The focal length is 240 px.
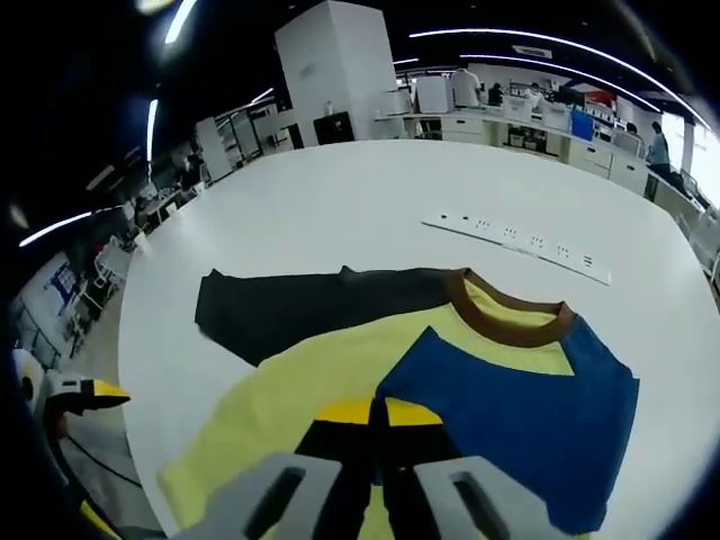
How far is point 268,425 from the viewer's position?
0.163 metres

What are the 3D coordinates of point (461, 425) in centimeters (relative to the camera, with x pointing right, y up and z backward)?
(6.2, -9.6, -13.7)

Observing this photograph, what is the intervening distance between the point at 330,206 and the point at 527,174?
48.3cm

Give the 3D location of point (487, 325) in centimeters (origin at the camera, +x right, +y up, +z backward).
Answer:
(10.4, -3.4, -19.6)

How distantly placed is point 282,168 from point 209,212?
37.0 centimetres

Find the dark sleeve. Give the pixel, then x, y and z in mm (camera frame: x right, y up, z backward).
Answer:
[304, 313], at (-76, -28, -253)

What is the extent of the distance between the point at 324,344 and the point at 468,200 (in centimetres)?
34.1

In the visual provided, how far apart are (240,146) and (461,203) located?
6.848 meters

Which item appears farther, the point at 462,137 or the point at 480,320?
the point at 462,137

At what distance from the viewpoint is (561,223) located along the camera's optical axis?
0.295 m

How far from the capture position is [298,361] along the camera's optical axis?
0.673 ft

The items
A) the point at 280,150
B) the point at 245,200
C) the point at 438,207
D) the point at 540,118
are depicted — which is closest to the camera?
the point at 438,207

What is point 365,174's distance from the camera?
56.0cm

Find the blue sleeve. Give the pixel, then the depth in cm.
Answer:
(512, 411), 13.7 cm

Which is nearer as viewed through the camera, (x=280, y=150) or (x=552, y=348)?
(x=552, y=348)

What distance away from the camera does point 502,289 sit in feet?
0.753

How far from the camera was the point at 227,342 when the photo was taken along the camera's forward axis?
242 mm

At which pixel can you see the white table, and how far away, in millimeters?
(338, 191), 505 millimeters

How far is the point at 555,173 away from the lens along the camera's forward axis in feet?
1.476

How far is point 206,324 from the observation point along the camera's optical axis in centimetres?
26.4
